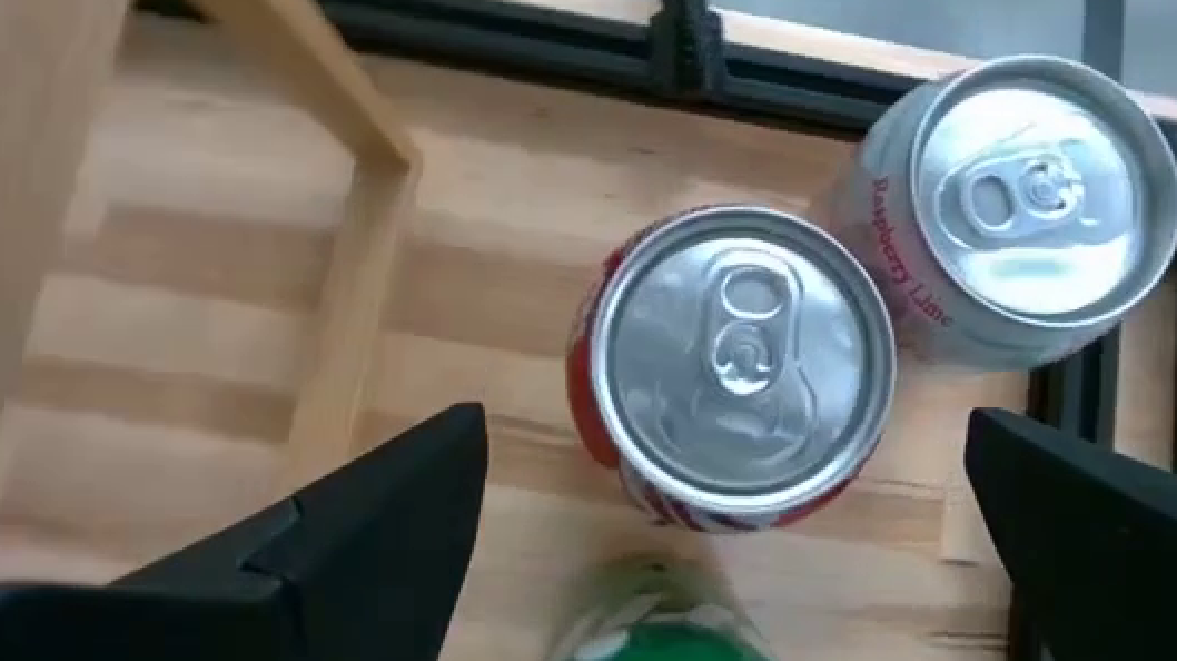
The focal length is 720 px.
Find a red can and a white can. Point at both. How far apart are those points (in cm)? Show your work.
Red can: pixel (728, 363), depth ≈ 13.0 cm
White can: pixel (1020, 199), depth ≈ 13.9 cm
Offset in the image plane ≈ 6.5 cm
Depth offset = 13.9 - 13.0 = 0.9 cm
Straight-line distance = √(offset in the image plane² + depth offset²) = √(6.5² + 0.9²) = 6.6 cm
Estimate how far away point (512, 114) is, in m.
0.259
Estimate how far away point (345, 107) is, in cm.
20.3
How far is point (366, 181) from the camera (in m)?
0.246
